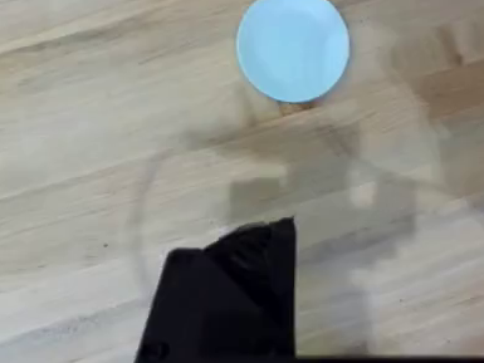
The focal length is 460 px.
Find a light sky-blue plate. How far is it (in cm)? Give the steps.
Position in the image: (292, 29)
Edges: (236, 45), (348, 45)
Size in pixels = 348 - 236 = 112 px
Actual size: about 11.4 cm
Distance from the camera = focal length * actual size / size in pixels = 460 * 11.4 / 112 = 46.8 cm
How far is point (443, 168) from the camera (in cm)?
49.3
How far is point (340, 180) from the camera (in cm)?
48.5
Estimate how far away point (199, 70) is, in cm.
46.8
